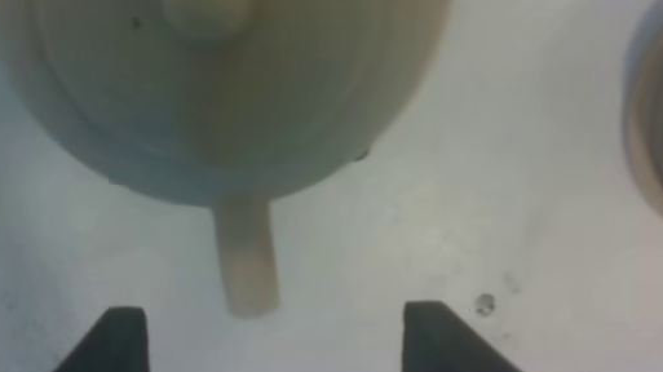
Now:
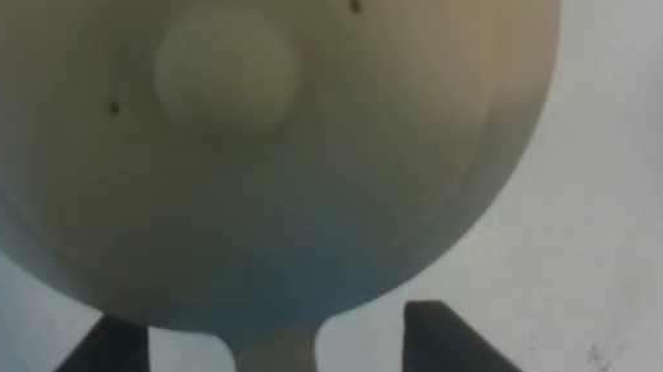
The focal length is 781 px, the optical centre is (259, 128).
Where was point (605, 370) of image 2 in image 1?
[516, 291]
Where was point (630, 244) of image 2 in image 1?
[532, 186]
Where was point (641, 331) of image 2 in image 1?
[543, 259]
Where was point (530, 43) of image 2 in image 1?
[451, 21]
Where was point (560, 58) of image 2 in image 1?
[475, 34]
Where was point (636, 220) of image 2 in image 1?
[537, 166]
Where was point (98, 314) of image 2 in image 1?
[111, 228]
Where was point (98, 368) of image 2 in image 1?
on the gripper
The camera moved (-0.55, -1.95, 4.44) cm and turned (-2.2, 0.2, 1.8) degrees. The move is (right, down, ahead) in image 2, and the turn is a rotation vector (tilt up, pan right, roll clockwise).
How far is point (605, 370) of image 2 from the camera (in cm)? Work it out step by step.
Match in image 1: (516, 291)
Lens distortion: small
With the camera's turn undone = (516, 291) rotated by (2.2, -0.2, -1.8) degrees = (516, 252)
Disparity in y = 252 - 370 = -118 px
Pixels from centre = 252 - 128 = 124 px
Depth = (focal length * move down - pixels from centre * move ahead) / disparity = (781 * (-1.95) - 124 * 4.44) / (-118) = (-1522.95 - 550.56) / (-118) = -2073.51 / (-118) = 17.6 cm
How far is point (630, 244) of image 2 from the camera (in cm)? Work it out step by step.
Match in image 1: (532, 186)
Lens distortion: small
With the camera's turn undone = (532, 186) rotated by (2.2, -0.2, -1.8) degrees = (530, 147)
Disparity in x = 530 - 630 = -100 px
Pixels from centre = 530 - 259 = 271 px
Depth = (focal length * move right - pixels from centre * move ahead) / disparity = (781 * (-0.55) - 271 * 4.44) / (-100) = (-429.55 - 1203.24) / (-100) = -1632.79 / (-100) = 16.3 cm
